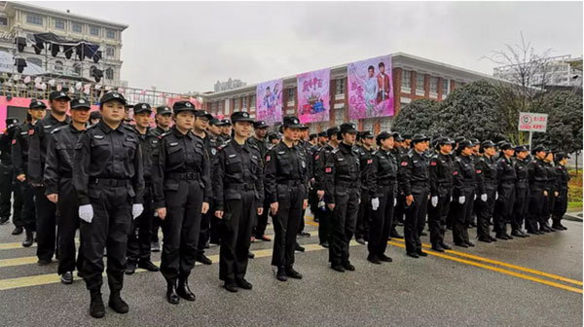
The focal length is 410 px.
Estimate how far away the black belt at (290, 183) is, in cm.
543.9
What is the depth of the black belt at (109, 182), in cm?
401.2
